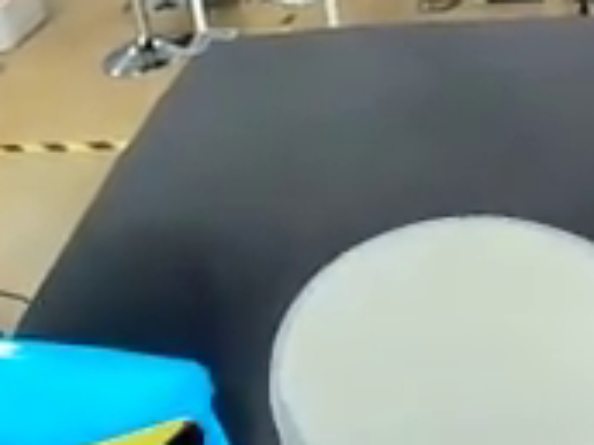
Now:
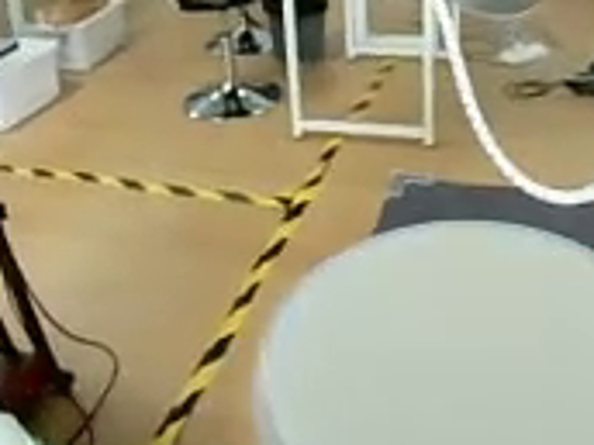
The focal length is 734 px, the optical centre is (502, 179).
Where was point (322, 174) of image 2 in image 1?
hidden
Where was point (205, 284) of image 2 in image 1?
hidden
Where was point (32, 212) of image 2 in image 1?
out of view
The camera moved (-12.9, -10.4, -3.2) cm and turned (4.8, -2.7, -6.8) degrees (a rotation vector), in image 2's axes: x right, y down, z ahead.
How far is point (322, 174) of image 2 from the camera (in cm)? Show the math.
Same point in image 1: hidden, so can't triangulate
Estimated depth ≈ 208.9 cm
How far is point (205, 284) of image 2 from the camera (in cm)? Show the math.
Same point in image 1: hidden, so can't triangulate
Estimated depth ≈ 163.7 cm
